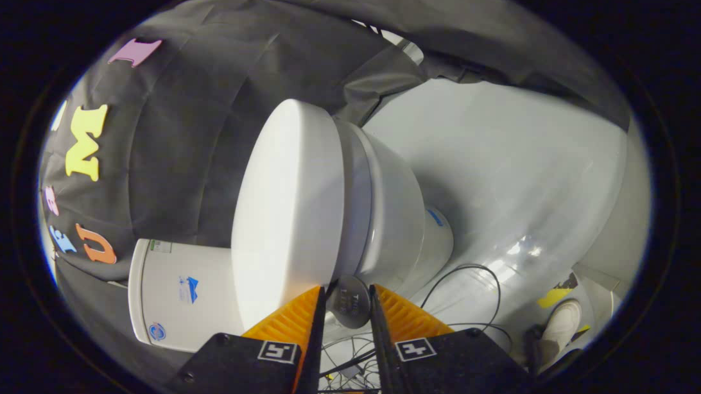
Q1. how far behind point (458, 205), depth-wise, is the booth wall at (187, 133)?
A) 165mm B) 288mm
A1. A

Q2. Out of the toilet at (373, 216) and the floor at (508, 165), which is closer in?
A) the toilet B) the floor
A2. A

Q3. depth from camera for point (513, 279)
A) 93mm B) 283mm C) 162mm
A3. B

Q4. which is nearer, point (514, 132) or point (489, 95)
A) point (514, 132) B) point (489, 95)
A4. A

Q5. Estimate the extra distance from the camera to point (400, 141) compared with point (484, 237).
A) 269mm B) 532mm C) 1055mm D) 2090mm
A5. A

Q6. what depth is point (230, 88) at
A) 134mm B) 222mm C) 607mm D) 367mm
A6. C

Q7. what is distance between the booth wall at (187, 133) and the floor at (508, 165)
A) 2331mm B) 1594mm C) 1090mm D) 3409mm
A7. C

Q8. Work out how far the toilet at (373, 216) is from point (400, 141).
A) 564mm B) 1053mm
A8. A

